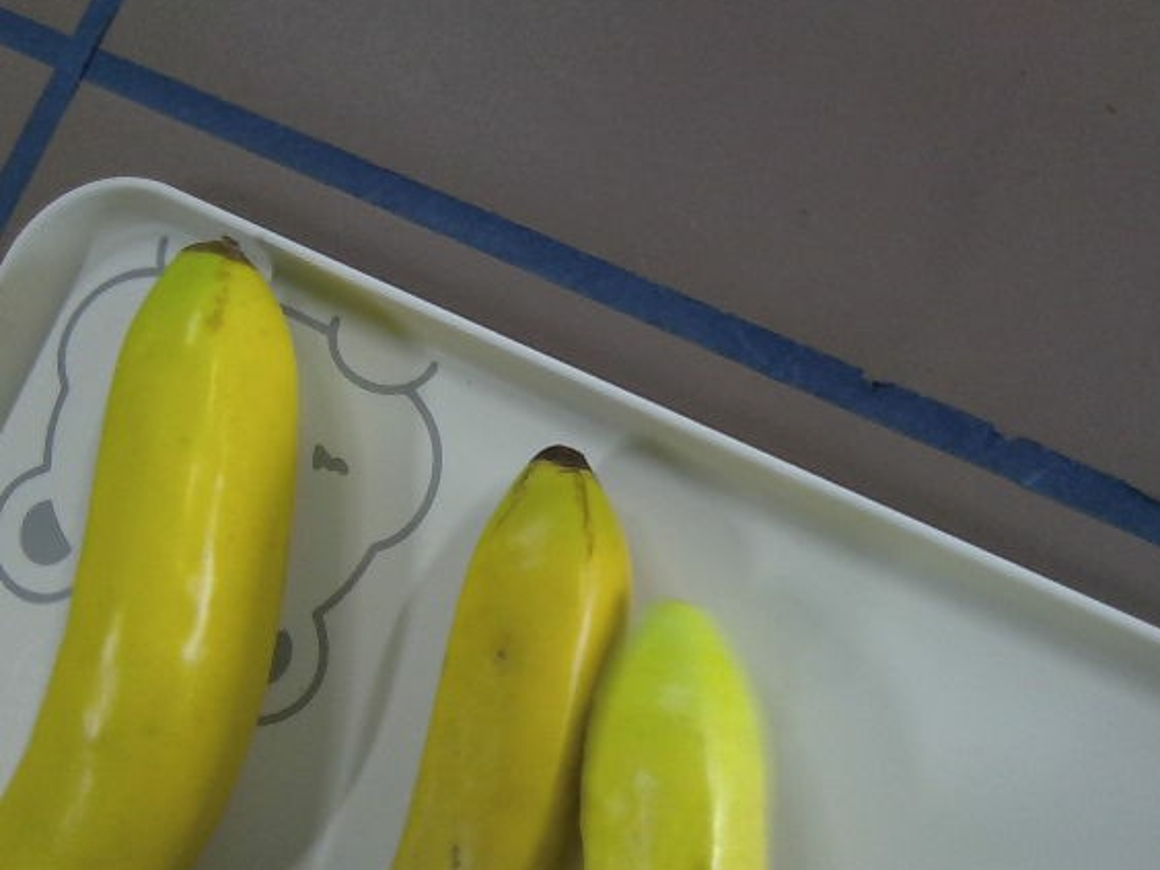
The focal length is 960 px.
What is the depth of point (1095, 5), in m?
0.22
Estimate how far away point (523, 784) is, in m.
0.18
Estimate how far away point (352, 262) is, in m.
0.24
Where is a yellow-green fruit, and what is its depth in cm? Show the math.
Location: (138, 741)
Endpoints: (74, 587), (273, 640)
Size in the image = sqrt((273 - 74)^2 + (640 - 587)^2) = 206 px
Real size: about 4.2 cm
Distance from the camera = focal length * real size / size in the image = 960 * 4.2 / 206 = 19.6 cm
